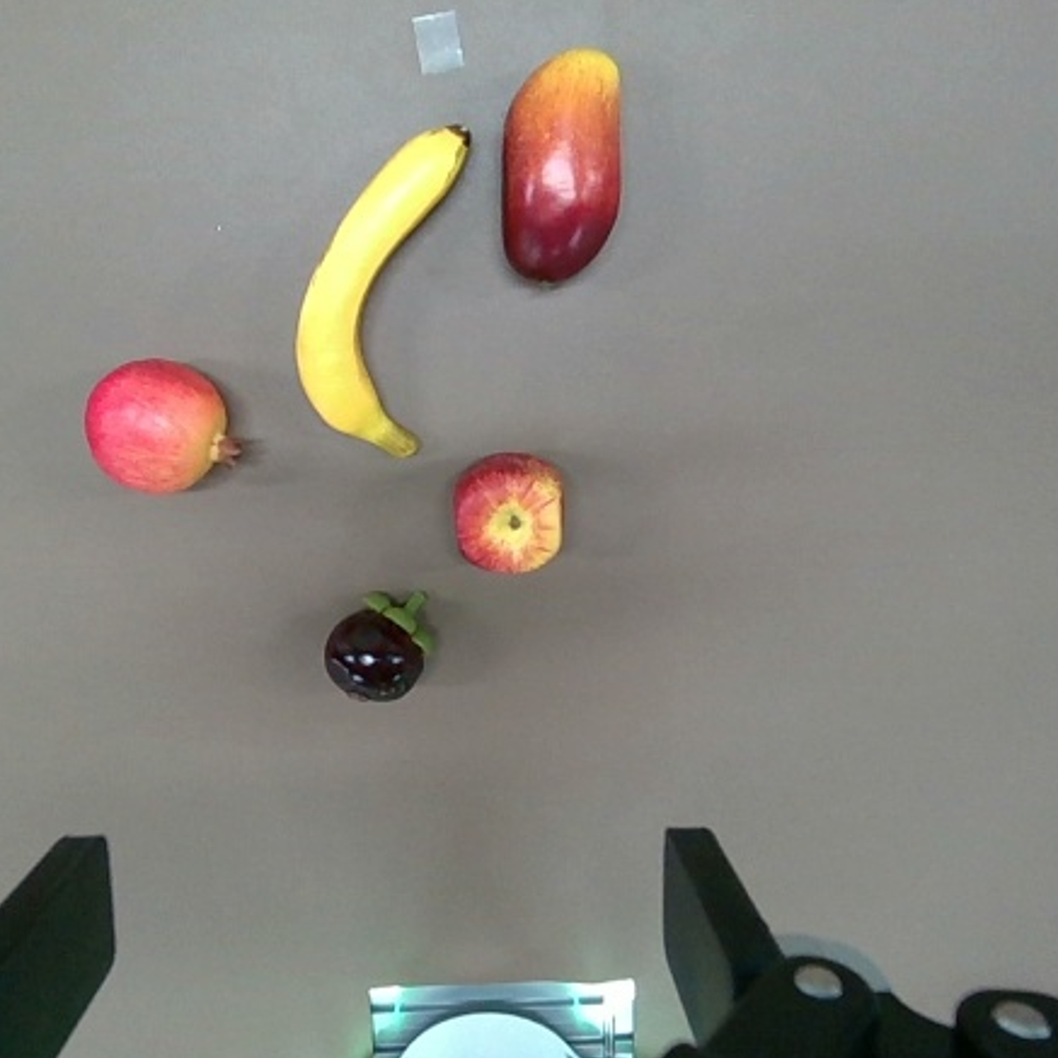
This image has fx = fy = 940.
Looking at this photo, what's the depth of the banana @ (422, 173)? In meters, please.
0.504 m, roughly.
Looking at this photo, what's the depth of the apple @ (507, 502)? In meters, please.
0.528 m, roughly.
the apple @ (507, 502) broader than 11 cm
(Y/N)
N.
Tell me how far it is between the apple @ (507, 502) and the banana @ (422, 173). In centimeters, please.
Close to 18.5 cm.
